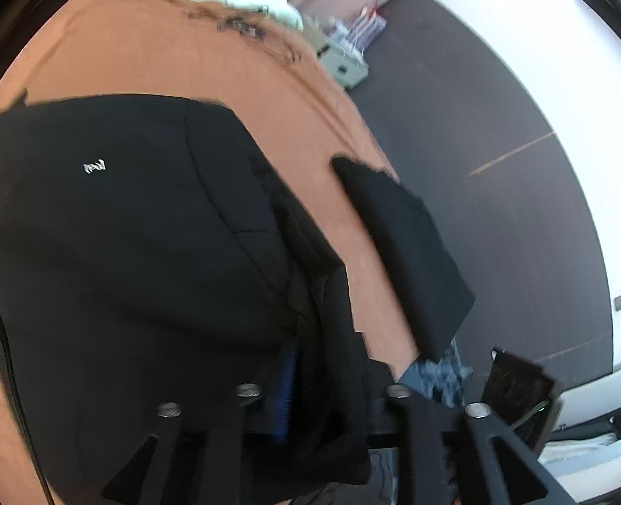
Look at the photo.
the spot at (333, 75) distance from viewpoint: 127.7cm
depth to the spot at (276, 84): 45.7cm
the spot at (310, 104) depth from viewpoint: 51.5cm
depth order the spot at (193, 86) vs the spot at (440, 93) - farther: the spot at (440, 93)
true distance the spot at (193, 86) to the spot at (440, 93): 139.5cm
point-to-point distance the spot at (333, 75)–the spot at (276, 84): 109.2cm
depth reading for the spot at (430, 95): 119.5cm
